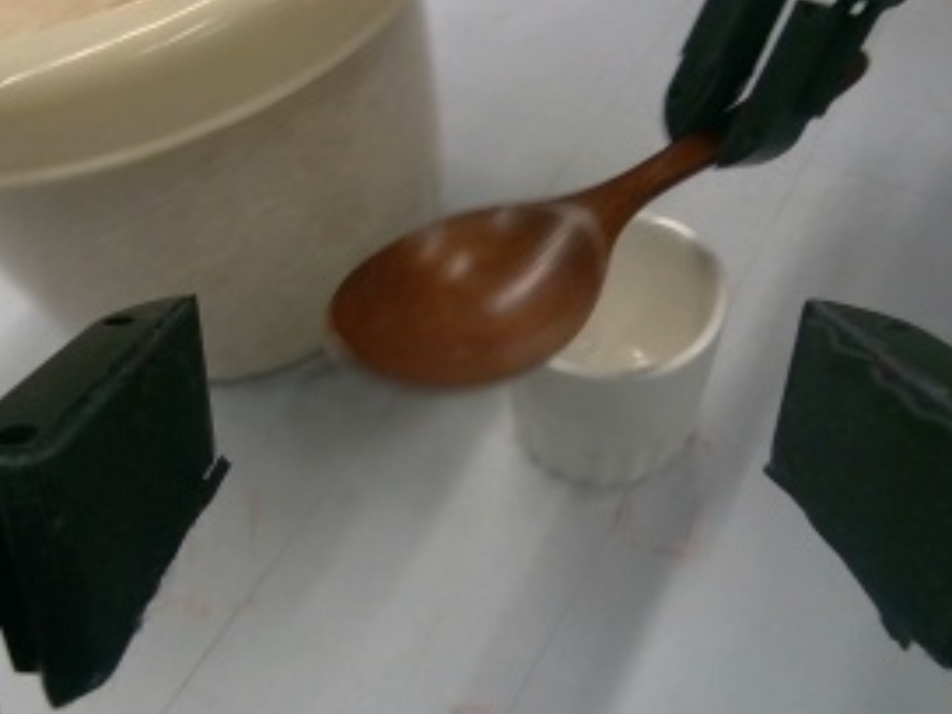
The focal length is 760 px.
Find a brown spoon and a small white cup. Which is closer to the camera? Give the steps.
Brown spoon: pixel (463, 306), depth ~ 15.9 cm
Small white cup: pixel (607, 404), depth ~ 20.7 cm
Depths: 15.9 < 20.7
Closer to the camera: brown spoon
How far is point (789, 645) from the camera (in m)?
0.222
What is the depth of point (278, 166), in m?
0.206
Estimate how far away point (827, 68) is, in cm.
17.2
